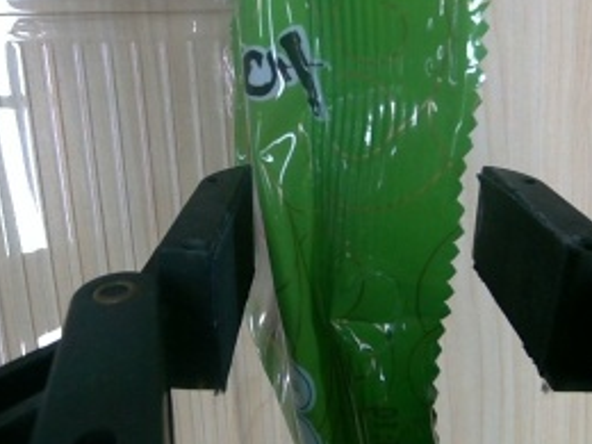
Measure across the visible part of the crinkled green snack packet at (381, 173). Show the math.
Real size ≈ 3.0 cm
Edges: (256, 173), (461, 173)
Size in the image = 461 − 256 = 205 px
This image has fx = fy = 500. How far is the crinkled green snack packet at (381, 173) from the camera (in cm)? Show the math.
Depth = focal length × real size / size in the image = 500 × 3.0 / 205 = 7.3 cm
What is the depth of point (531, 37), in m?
0.226
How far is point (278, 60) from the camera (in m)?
0.070
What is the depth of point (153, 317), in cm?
6.1
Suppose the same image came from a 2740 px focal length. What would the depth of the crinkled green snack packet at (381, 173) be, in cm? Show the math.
Depth = focal length × real size / size in the image = 2740 × 3.0 / 205 = 40.1 cm
